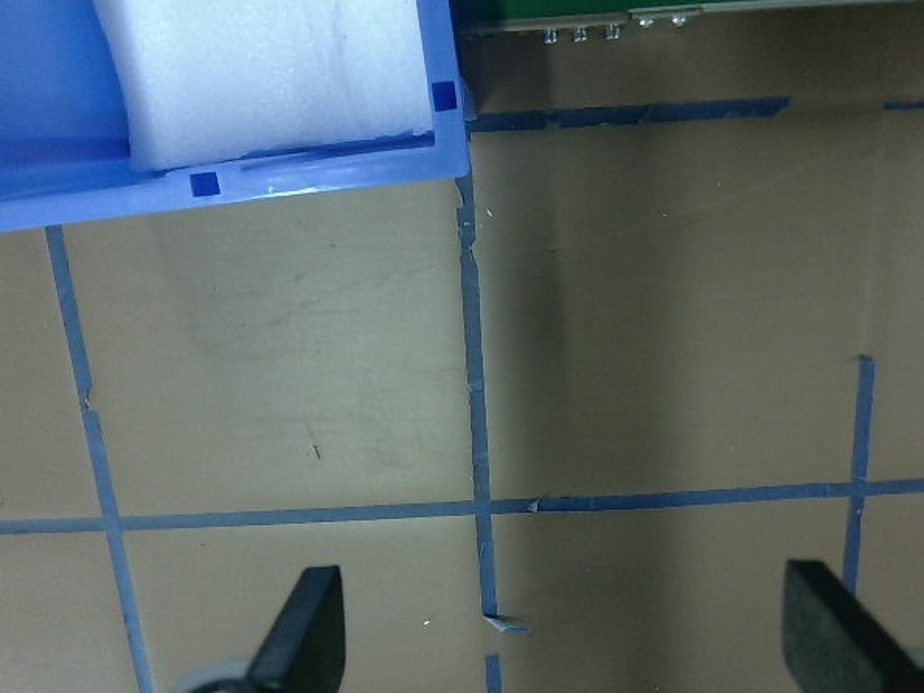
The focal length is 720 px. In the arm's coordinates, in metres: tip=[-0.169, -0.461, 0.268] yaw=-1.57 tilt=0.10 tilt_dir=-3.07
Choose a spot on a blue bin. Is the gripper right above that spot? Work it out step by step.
Blue bin: at (64, 125)
Going straight down, the gripper lands at: (521, 320)
Gap right in the image ≈ -0.213 m
Gap up in the image ≈ 0.113 m
Image right, in the arm's axes = (cos(yaw), sin(yaw)) = (cos(-1.57), sin(-1.57)) = (0.001, -1.000)
Image up, in the arm's axes = (-sin(yaw), cos(yaw)) = (1.000, 0.001)
Move = gap right · image right + gap up · image up = -0.213 · (0.001, -1.000) + 0.113 · (1.000, 0.001) = (0.113, 0.213) m
New position = tip + move = (-0.169, -0.461) + (0.113, 0.213) = (-0.056, -0.248) m
Length of the move = √(0.113² + 0.213²) = 0.241 m
Lined up (within 0.02 m)? 0.241 ≥ 0.02, so no
